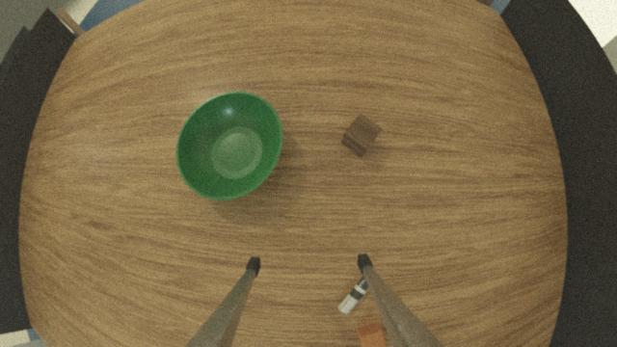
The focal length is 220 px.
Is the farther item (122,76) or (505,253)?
(122,76)

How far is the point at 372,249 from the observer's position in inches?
9.38

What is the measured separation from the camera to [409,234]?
0.241 meters

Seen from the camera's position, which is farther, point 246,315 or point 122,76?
point 122,76

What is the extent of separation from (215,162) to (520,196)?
0.467 metres

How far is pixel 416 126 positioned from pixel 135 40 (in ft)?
1.976

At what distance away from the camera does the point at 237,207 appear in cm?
25.2

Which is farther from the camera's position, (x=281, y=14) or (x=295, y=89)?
(x=281, y=14)

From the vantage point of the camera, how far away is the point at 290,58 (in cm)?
29.9

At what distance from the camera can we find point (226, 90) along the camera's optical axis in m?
0.289

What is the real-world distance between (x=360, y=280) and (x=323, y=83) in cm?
25.5

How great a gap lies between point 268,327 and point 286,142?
9.01 inches

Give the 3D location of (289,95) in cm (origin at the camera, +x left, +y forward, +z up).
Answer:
(2.5, 28.4, 10.4)

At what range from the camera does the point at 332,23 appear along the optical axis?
1.042 feet

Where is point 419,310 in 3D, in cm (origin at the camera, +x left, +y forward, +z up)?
(-14.0, 21.8, -17.3)

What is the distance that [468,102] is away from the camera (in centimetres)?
28.2

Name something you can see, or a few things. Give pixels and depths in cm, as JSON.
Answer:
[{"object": "bowl", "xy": [229, 146], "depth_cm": 26.5}, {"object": "cube", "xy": [361, 135], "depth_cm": 23.6}, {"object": "block", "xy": [371, 335], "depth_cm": 19.1}, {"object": "battery", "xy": [354, 296], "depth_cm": 21.4}]

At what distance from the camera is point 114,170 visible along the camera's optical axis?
0.266m
